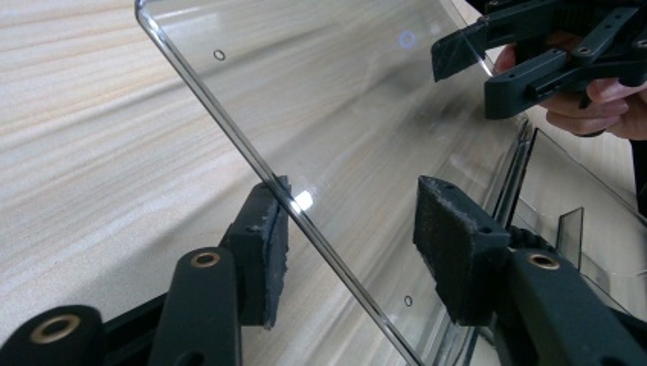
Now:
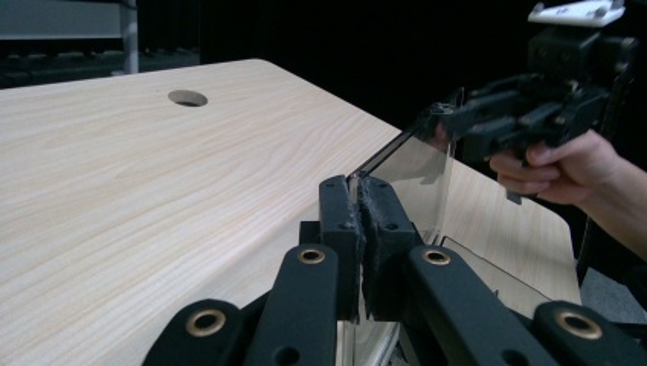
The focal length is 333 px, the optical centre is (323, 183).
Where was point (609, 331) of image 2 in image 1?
on the gripper
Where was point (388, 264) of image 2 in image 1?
on the gripper
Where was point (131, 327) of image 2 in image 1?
[68, 171]
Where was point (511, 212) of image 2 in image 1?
hidden
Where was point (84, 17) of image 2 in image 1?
out of view
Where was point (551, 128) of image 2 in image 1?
moved
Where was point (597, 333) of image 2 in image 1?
on the gripper
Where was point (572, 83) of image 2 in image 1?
out of view
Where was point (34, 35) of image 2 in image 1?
out of view
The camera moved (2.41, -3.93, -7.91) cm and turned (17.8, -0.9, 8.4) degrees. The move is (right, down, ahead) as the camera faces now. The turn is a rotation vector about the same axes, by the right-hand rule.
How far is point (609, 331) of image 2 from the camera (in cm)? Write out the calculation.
Same point in image 1: it moves with the camera, so can't triangulate
Estimated depth ≈ 5.4 cm
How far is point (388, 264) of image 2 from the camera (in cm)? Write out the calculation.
Same point in image 1: it moves with the camera, so can't triangulate
Estimated depth ≈ 7.8 cm
